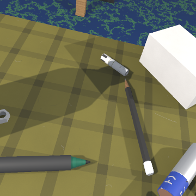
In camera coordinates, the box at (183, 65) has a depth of 0.276 metres.
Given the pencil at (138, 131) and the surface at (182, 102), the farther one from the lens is the surface at (182, 102).
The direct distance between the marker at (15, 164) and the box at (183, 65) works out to 0.213 metres.
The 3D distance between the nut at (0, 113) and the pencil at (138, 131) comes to 0.151 metres.
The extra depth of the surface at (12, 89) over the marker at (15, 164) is 0.069 metres.
